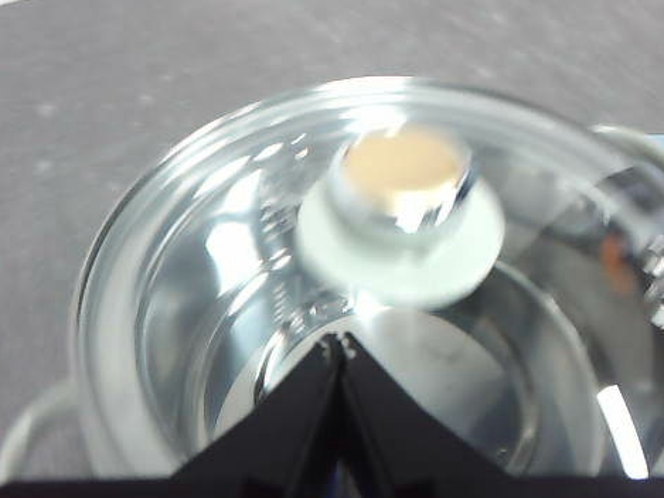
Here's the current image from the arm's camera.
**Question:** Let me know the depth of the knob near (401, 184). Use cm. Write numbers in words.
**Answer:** twenty centimetres

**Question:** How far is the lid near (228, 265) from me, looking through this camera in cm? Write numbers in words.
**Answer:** thirty-one centimetres

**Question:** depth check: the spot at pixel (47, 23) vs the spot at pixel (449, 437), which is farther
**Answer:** the spot at pixel (47, 23)

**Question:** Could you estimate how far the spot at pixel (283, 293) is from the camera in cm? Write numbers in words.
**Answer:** thirty-three centimetres

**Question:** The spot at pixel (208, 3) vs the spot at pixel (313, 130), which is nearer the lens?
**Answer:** the spot at pixel (313, 130)

